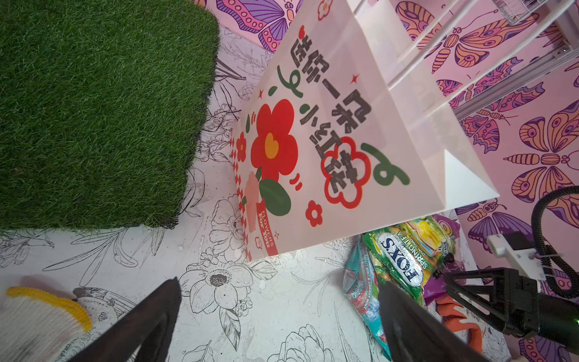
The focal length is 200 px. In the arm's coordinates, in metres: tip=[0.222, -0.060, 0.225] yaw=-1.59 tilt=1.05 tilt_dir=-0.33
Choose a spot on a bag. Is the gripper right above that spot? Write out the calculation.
Bag: at (348, 163)
Where the gripper would land: (201, 295)
Offset right in the picture ≈ 0.056 m
Offset up in the picture ≈ 0.080 m
Picture right, in the arm's axes = (cos(yaw), sin(yaw)) = (cos(-1.59), sin(-1.59)) = (-0.019, -1.000)
Picture up, in the arm's axes = (-sin(yaw), cos(yaw)) = (1.000, -0.019)
Move = offset right * picture right + offset up * picture up = 0.056 * (-0.019, -1.000) + 0.080 * (1.000, -0.019) = (0.079, -0.058) m
Goal = tip + move = (0.222, -0.060) + (0.079, -0.058) = (0.301, -0.118) m
Length of the move = sqrt(0.079^2 + (-0.058)^2) = 0.098 m
Lined up (within 0.02 m)? 0.098 >= 0.02, so no
